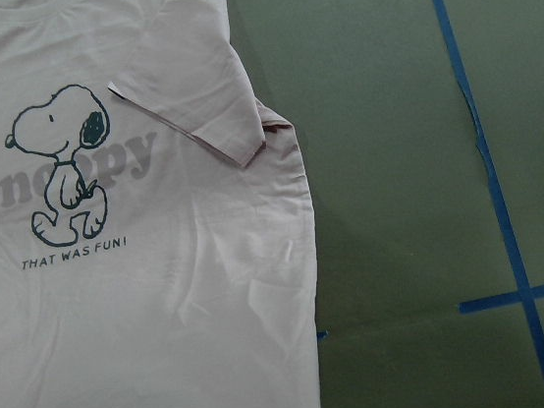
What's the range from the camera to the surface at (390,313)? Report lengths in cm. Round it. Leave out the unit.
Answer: 41
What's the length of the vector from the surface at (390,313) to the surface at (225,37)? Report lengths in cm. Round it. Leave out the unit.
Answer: 32
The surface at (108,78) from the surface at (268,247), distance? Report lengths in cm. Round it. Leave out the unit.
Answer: 26
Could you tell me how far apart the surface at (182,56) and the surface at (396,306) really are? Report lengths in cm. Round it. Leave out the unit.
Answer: 33
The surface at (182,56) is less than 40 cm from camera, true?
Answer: No.
